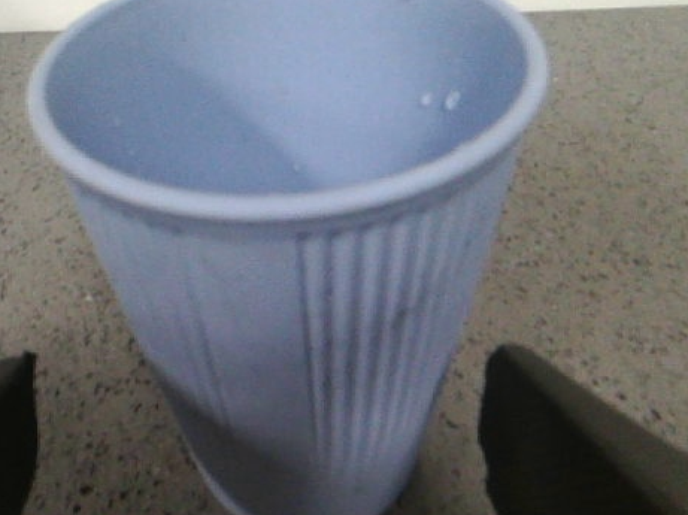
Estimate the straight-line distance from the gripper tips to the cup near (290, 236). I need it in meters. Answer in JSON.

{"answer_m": 0.034}

